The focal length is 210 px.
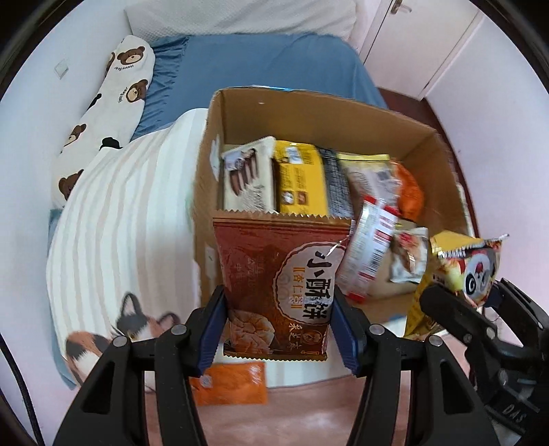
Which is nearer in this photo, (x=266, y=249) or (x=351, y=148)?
(x=266, y=249)

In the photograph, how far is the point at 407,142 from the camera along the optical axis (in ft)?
0.920

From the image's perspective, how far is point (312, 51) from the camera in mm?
881

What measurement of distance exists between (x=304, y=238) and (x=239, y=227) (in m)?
0.027

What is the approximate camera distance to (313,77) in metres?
0.816

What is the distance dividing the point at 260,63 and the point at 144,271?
3.486 feet

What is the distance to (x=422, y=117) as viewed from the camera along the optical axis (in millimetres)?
1508

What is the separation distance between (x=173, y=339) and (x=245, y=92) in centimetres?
24.2

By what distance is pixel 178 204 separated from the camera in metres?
0.240

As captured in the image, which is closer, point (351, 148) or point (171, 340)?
point (171, 340)

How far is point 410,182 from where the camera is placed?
0.862 feet

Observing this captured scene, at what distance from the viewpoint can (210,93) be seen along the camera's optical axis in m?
0.740

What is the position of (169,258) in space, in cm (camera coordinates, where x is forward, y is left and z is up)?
(22.9, 12.4, -3.5)

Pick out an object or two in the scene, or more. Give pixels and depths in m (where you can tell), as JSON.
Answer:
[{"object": "striped blanket", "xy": [119, 213], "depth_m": 0.223}, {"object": "bear-print pillow", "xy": [112, 106], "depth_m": 0.632}, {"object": "orange packet", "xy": [230, 384]}, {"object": "cardboard box", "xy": [309, 114], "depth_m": 0.242}, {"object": "red-brown pastry packet", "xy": [274, 285], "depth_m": 0.094}]

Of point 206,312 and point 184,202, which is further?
point 184,202

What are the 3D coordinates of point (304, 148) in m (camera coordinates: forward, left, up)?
(0.272, -0.042, 0.109)

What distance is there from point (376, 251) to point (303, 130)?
188 millimetres

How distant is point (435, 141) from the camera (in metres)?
0.246
